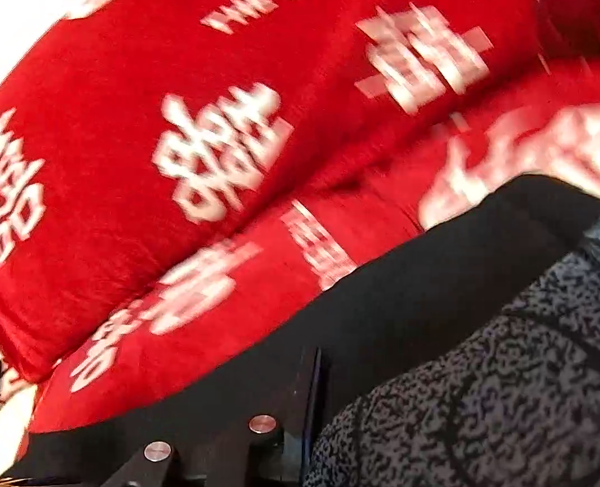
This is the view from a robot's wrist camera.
Seen from the camera, which is farther off, the surface at (x=586, y=95) or the surface at (x=198, y=432)?

surface at (x=586, y=95)

dist the surface at (x=96, y=385) to the surface at (x=586, y=95) (mm)? Digits only.

685

I need the depth offset of the surface at (x=208, y=153) relative to the surface at (x=96, y=385), please. (in mm) Digits only.

105

camera to the surface at (x=403, y=75) distance pls
(in mm) Digits only.

400

How far away from the viewer does the surface at (x=363, y=219) sit (mm)? Digits only.

358

Estimate depth: the surface at (x=134, y=158). (in mm) Digits only.

451

how far apart the surface at (x=363, y=219) and the surface at (x=403, y=75)
(in mm) Digits only.

210

